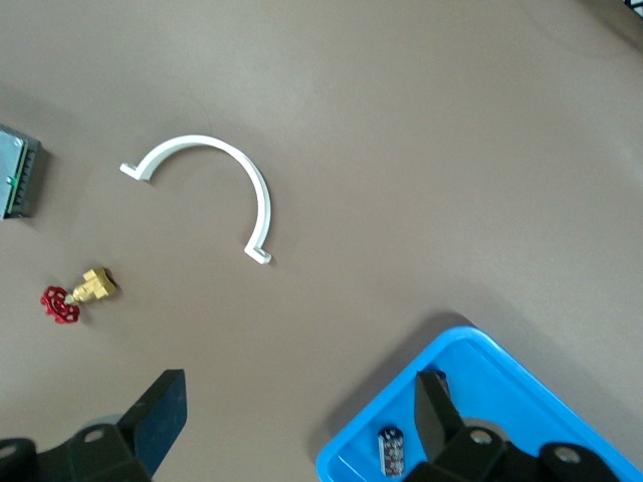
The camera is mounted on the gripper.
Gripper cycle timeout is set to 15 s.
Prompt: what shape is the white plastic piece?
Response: curved arc with flanged ends

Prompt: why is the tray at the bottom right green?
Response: It isn't green, the tray is blue.

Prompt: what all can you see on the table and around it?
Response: curved strip, small valve, tray, electronic module, gripper fingers

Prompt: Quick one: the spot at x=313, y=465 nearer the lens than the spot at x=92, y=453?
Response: nope

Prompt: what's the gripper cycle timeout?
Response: The gripper cycle timeout is 15 s.

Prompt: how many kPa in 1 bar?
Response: 1 bar is 100 kPa.

